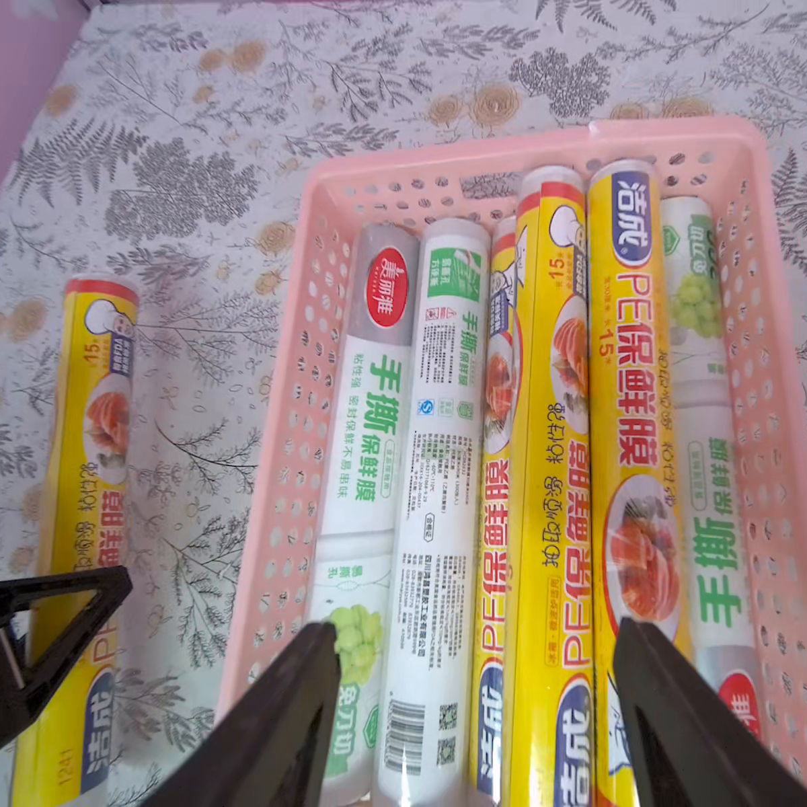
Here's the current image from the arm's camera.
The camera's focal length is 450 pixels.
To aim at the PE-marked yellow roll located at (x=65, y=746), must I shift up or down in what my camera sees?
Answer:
down
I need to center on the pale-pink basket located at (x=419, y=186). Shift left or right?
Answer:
left
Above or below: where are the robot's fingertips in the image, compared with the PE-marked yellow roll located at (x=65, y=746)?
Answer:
above
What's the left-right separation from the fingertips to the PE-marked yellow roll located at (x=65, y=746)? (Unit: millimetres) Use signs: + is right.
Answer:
-224
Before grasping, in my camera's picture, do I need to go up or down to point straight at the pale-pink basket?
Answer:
up
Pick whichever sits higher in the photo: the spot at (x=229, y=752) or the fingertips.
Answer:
the fingertips
